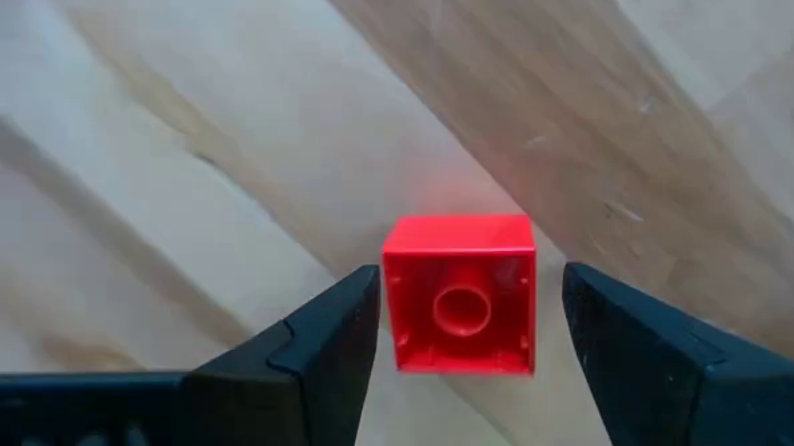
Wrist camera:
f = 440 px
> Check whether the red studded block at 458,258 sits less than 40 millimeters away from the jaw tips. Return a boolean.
True
